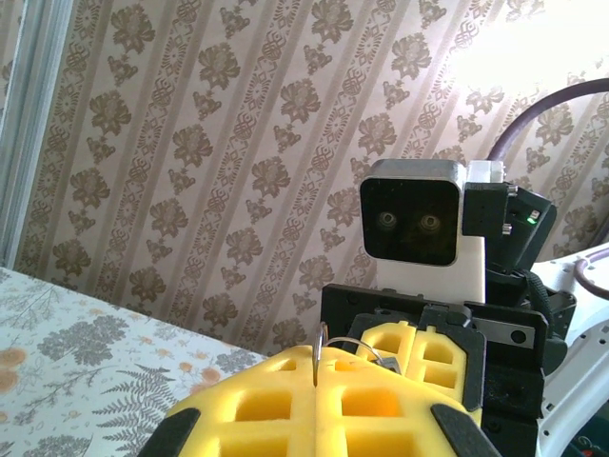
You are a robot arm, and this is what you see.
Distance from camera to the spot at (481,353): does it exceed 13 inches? Nope
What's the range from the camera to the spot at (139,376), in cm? ~50.2 centimeters
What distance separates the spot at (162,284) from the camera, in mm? ~686 millimeters
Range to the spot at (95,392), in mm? ~450 millimeters
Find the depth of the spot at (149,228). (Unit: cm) ~65.9 centimeters
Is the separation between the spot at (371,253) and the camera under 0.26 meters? Yep
